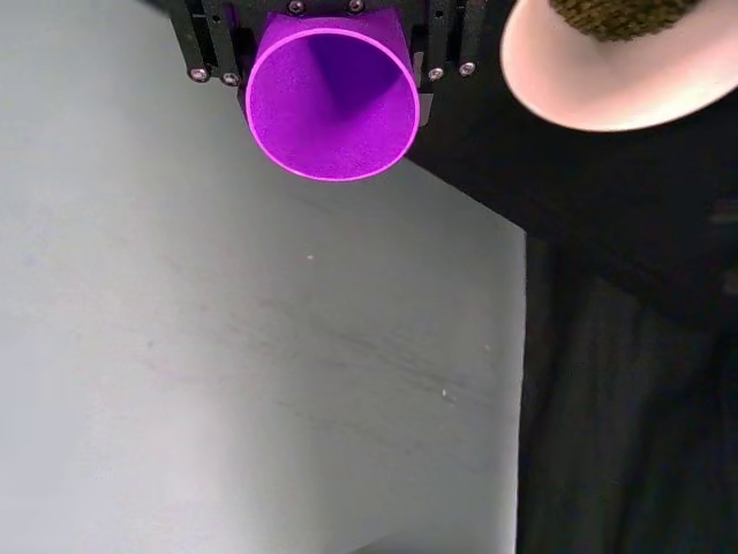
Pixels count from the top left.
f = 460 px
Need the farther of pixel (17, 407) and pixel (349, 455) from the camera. pixel (349, 455)
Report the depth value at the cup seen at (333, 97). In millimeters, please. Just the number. 162
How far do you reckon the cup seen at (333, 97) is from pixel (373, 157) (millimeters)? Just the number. 30
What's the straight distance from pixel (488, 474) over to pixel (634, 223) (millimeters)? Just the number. 563
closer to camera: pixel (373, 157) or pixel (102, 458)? pixel (373, 157)
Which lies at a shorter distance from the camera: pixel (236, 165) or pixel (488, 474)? pixel (236, 165)
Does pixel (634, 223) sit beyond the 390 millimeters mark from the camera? yes
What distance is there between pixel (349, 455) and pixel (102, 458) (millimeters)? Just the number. 353
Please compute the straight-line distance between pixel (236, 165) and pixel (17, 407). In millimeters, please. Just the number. 439
